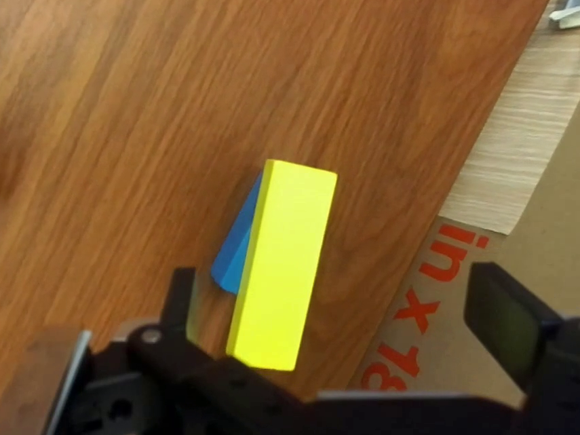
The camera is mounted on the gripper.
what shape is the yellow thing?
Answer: a long rectangular block
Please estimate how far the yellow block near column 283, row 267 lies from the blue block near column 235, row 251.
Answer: roughly 3 cm
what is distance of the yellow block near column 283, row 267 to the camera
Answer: roughly 20 cm
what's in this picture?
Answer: a bright yellow block partly covering a blue one on a brown wood-grain surface, with black gripper fingers at the bottom and cardboard with red printing on the right.
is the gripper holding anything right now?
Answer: no, it doesn't look like it's gripping anything
